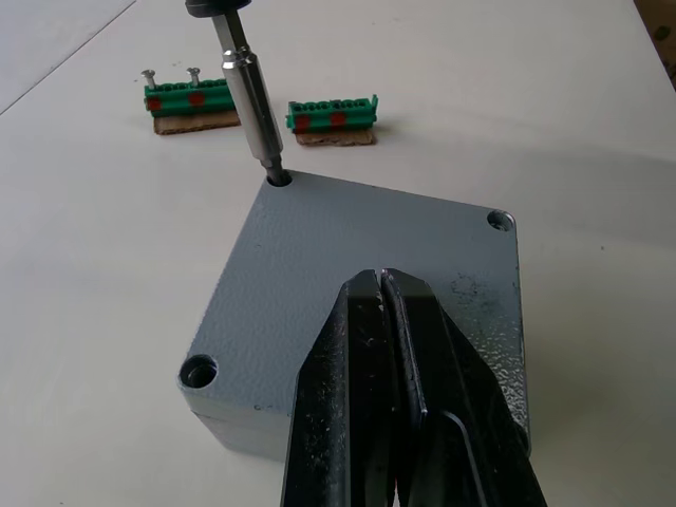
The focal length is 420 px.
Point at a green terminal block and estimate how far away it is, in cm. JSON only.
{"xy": [332, 115], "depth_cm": 21.8}
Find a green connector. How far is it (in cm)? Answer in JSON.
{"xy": [170, 99], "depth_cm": 21.0}
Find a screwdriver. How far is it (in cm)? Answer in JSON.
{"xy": [243, 73], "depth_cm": 10.3}
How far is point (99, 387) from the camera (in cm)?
13.9
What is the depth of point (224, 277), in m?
0.106
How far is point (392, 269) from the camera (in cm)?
10.3
